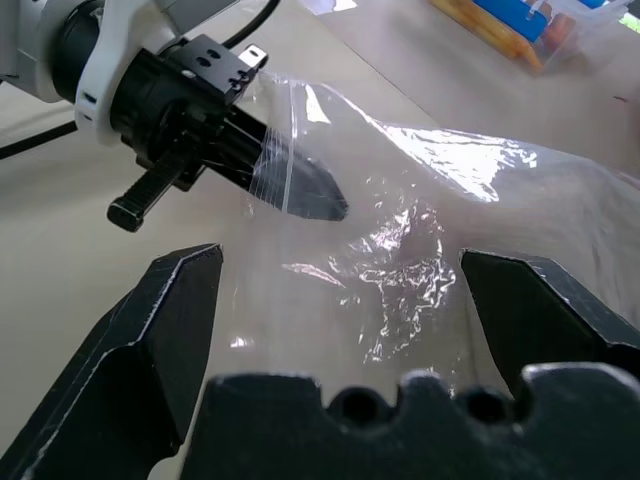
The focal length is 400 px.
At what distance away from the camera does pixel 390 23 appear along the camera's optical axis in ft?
1.120

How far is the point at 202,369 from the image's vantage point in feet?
0.260

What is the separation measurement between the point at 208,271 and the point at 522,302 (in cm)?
6.7

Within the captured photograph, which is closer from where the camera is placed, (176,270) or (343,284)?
(176,270)

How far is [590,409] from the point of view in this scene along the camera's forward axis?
4.5 centimetres

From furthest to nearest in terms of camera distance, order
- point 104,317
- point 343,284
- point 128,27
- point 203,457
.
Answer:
point 343,284 > point 128,27 > point 104,317 > point 203,457

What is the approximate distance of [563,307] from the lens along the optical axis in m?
0.064

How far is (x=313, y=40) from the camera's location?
304 millimetres

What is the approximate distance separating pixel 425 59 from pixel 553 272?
0.296 meters

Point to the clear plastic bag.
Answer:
[420, 220]

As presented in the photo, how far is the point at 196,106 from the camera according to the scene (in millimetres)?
150

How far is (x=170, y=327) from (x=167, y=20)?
0.419ft

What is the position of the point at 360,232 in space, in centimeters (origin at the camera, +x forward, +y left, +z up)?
(19.9, -2.3, 0.3)

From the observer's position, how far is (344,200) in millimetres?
193

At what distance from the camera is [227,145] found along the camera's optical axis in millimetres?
164

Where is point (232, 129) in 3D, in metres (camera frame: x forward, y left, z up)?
(0.163, 0.035, 0.046)

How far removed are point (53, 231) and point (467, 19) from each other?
0.373 meters

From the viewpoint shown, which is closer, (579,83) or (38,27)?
(38,27)
